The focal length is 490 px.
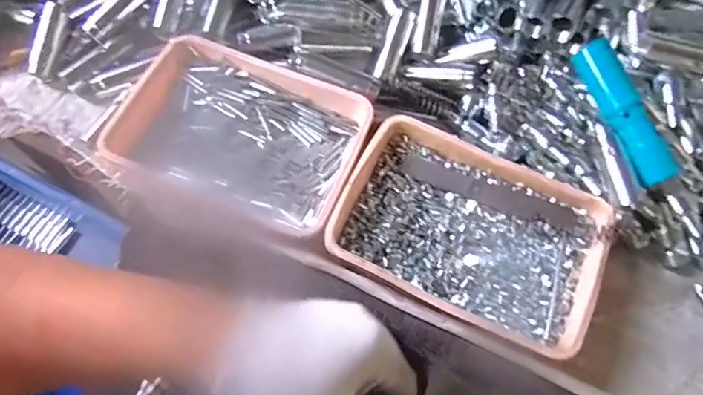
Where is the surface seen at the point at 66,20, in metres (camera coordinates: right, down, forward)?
(-0.270, -0.168, 0.464)

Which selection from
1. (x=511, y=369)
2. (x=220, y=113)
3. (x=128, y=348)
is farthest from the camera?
(x=220, y=113)

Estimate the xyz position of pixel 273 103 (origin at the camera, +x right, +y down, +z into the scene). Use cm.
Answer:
(-7.1, -8.5, 44.6)

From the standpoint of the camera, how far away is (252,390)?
25.9cm

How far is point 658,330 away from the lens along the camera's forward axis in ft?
1.288

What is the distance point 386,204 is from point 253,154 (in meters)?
0.125

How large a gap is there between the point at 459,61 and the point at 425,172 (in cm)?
11.7

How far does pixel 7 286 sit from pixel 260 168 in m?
0.212

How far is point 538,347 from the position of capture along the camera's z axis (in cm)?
35.4

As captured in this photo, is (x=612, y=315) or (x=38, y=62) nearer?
(x=612, y=315)

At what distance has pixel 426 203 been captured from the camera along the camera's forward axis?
16.26 inches

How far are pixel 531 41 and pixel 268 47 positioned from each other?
0.248 m

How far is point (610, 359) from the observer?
0.383 m

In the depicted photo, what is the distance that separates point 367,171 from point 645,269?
0.823 feet

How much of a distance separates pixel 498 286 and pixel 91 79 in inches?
15.78

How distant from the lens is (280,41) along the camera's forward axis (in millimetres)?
465

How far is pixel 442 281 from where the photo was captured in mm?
385

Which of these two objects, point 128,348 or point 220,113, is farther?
point 220,113

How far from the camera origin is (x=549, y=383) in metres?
0.373

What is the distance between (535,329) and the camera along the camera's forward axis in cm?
36.9

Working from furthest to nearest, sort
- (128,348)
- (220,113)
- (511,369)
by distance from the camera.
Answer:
(220,113) > (511,369) > (128,348)

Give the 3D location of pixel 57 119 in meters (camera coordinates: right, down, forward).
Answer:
(-0.267, -0.070, 0.445)

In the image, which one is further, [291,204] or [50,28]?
[50,28]
